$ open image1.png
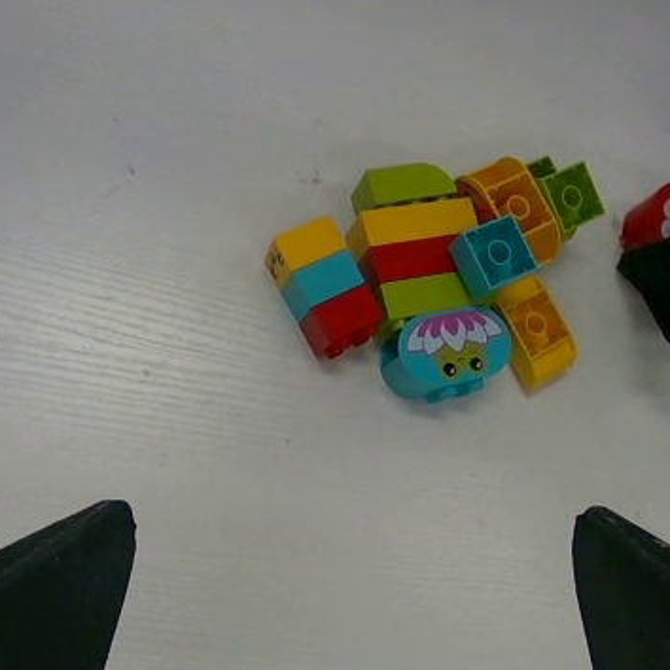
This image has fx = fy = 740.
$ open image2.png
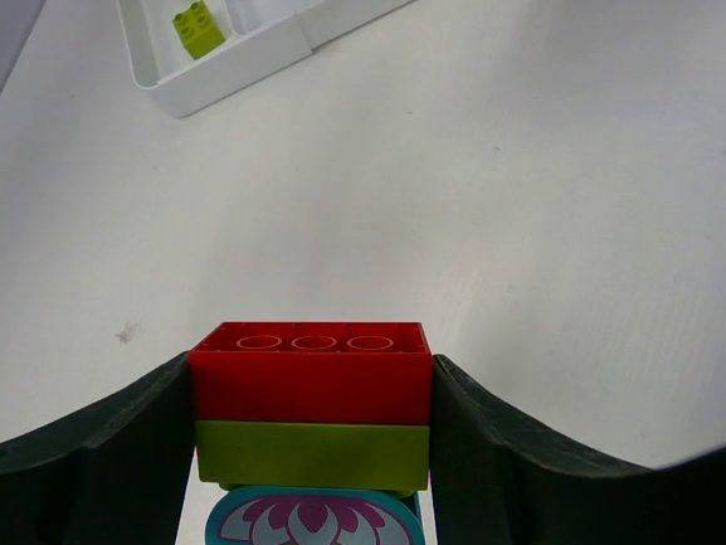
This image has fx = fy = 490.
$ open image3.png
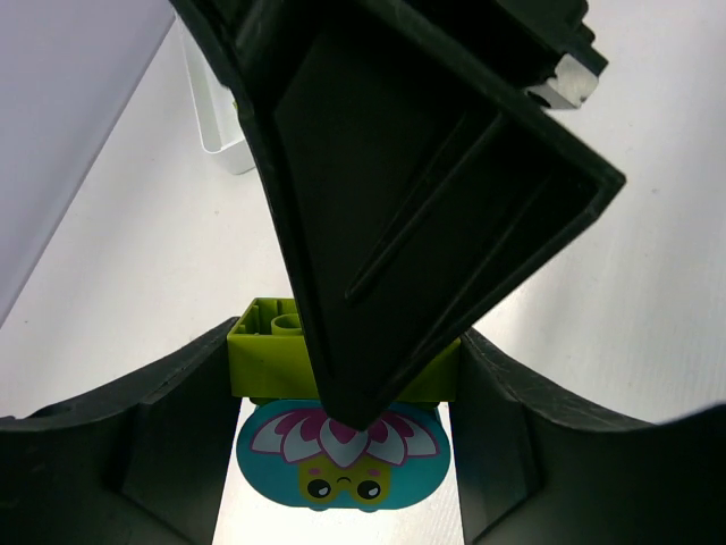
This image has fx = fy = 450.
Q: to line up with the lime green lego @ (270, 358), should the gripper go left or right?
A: Left
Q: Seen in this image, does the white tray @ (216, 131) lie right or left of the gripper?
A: Left
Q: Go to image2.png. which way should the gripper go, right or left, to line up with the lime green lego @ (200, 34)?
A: Left
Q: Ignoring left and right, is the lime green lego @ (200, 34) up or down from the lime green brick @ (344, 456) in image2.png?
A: Up
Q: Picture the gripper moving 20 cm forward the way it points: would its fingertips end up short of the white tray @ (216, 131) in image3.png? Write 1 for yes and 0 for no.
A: 1
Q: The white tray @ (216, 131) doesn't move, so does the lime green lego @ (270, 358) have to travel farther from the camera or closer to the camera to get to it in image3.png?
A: Farther
